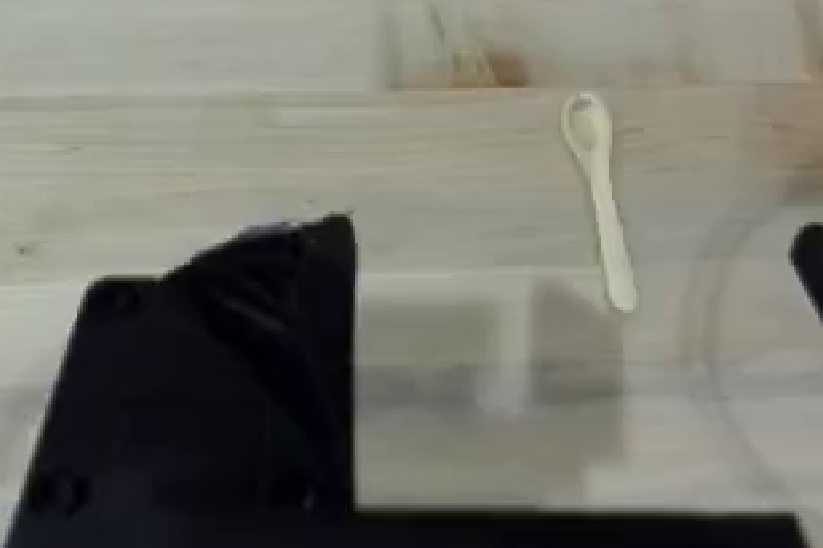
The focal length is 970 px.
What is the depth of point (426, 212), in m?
0.48
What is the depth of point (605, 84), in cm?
50.0
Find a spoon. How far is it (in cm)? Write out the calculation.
Location: (589, 132)
Endpoints: (581, 94), (615, 308)
Apparent span = sqrt((615 - 581)^2 + (308 - 94)^2) = 217 px
Physical span ≈ 10.9 cm
Distance = focal length * physical span / apparent span = 970 * 10.9 / 217 = 48.7 cm
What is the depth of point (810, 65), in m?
0.51
